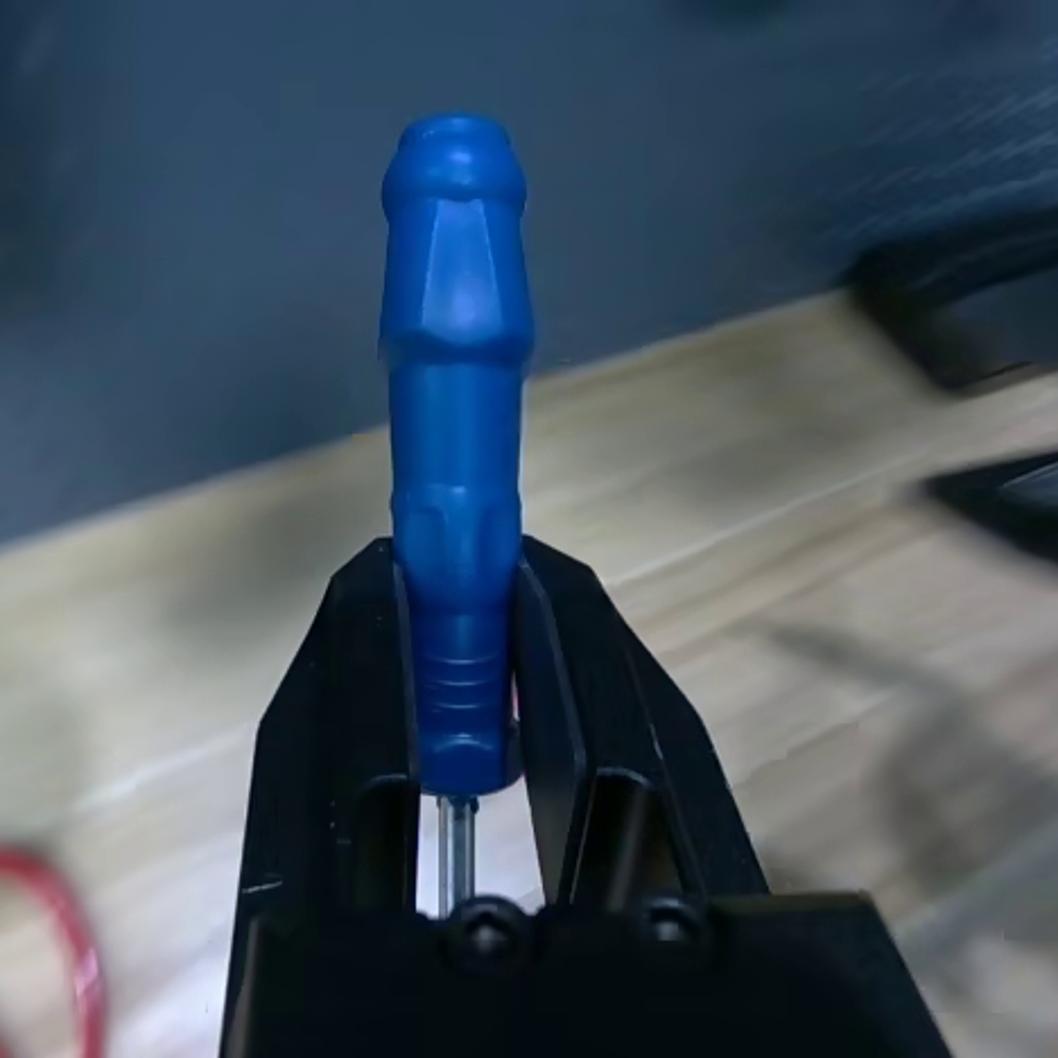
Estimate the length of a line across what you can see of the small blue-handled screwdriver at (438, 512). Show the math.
Real size ≈ 1.6 cm
Edges: (394, 512), (518, 512)
Apparent size = 518 - 394 = 124 px
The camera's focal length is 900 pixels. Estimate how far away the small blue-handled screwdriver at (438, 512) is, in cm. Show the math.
Distance from the camera = focal length · real size / apparent size = 900 · 1.6 / 124 = 11.6 cm
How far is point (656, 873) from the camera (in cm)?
8.0
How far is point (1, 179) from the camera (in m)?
0.21
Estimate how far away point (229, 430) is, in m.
0.31
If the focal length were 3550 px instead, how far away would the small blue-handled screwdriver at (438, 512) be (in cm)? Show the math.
Distance from the camera = focal length · real size / apparent size = 3550 · 1.6 / 124 = 45.8 cm
